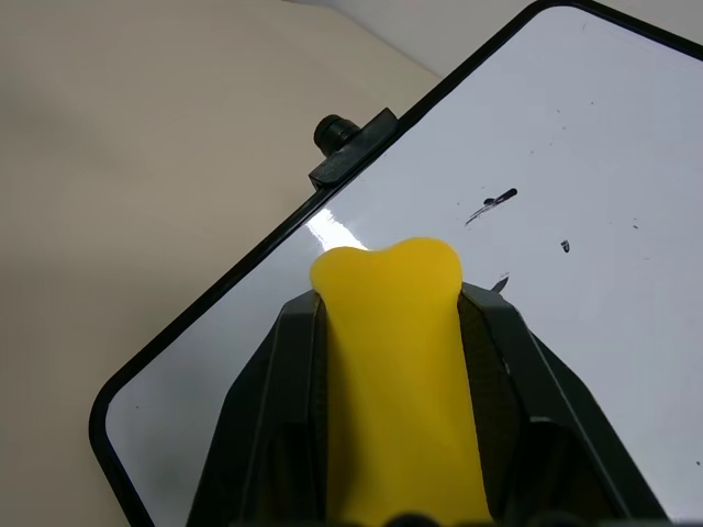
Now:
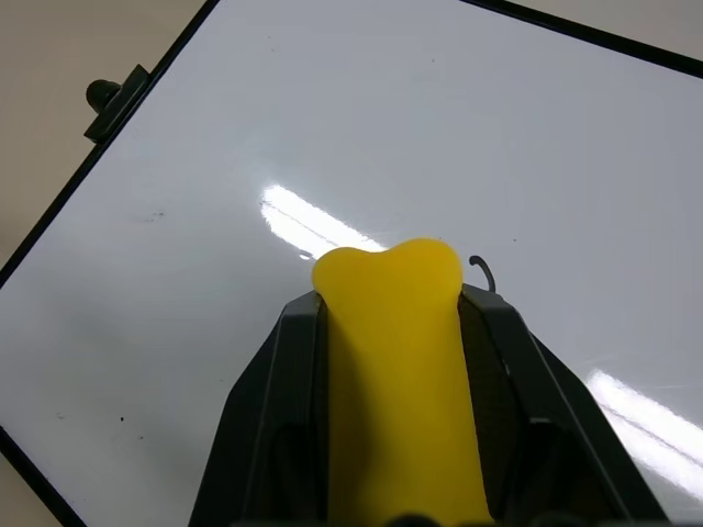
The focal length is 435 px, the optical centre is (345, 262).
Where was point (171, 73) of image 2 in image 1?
[425, 126]
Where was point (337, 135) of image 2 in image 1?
[650, 256]
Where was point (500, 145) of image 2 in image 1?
out of view
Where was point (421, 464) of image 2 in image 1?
moved
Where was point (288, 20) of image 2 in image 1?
[581, 97]
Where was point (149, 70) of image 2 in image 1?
[399, 116]
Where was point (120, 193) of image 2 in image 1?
hidden
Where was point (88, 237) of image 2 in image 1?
hidden
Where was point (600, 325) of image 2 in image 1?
out of view
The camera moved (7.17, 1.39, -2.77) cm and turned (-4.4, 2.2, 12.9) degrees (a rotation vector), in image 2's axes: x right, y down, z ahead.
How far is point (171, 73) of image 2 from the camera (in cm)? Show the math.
Same point in image 1: (425, 126)
Lens distortion: small
Corrected for the turn = (425, 126) rotated by (4.4, -2.2, -12.9) degrees = (373, 76)
Shift in x = 373 − 171 = 202 px
Pixels from centre = 373 − 345 = 28 px
Depth = (focal length × move right − pixels from centre × move ahead) ÷ shift = (435 × 7.17 − 28 × (-2.77)) ÷ 202 = (3118.95 − (-77.56)) ÷ 202 = 3196.51 ÷ 202 = 15.8 cm
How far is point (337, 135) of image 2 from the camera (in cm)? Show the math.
Same point in image 1: (650, 256)
Lens distortion: small
Corrected for the turn = (650, 256) rotated by (4.4, -2.2, -12.9) degrees = (616, 158)
Shift in x = 616 − 337 = 279 px
Pixels from centre = 616 − 345 = 271 px
Depth = (focal length × move right − pixels from centre × move ahead) ÷ shift = (435 × 7.17 − 271 × (-2.77)) ÷ 279 = (3118.95 − (-750.67)) ÷ 279 = 3869.62 ÷ 279 = 13.9 cm
